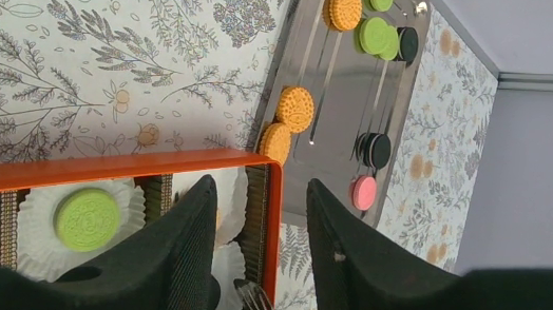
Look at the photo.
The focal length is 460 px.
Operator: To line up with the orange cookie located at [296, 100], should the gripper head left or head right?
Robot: right
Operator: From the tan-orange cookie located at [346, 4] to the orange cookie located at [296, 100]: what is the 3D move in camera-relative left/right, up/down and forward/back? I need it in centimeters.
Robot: left 5.9, down 10.9, back 4.1
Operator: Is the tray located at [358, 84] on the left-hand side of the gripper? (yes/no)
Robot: No
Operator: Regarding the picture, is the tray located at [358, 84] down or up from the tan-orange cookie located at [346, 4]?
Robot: down
